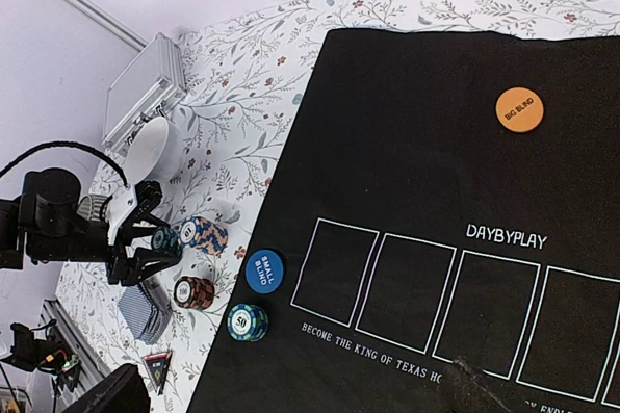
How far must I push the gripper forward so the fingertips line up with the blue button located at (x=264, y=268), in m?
Looks like 0.256 m.
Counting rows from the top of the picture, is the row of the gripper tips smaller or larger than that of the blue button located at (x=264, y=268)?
The row number is larger for the gripper tips.
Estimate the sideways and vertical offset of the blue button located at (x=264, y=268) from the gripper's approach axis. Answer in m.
The alignment correction needed for the blue button located at (x=264, y=268) in the tool frame is 0.027 m left and 0.141 m down.
